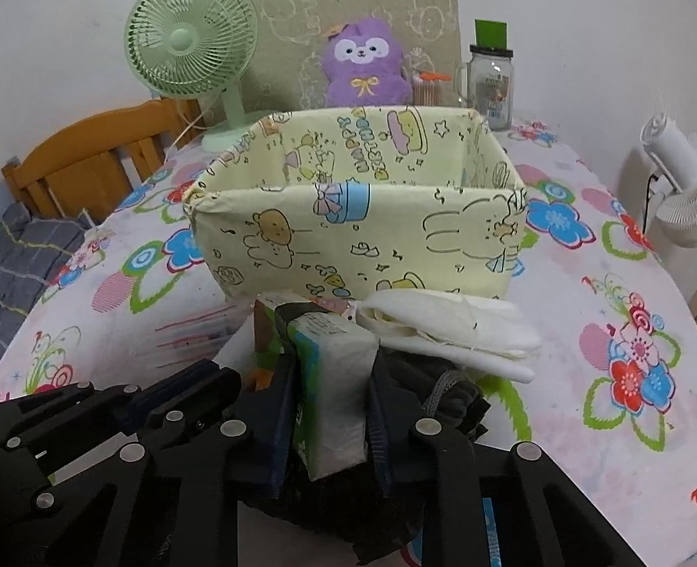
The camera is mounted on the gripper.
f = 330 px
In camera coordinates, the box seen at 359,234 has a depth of 17.3 centimeters.
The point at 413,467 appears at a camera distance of 6.8 centimeters.
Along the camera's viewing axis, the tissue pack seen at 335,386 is 10.0 centimeters out.
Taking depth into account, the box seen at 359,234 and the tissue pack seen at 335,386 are 9.3 centimeters apart.
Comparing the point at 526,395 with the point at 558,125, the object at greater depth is the point at 558,125.
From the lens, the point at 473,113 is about 24.2 centimeters away.
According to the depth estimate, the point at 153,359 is 18.9 centimeters from the camera.
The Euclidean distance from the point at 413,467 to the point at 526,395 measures 13.7 centimeters.
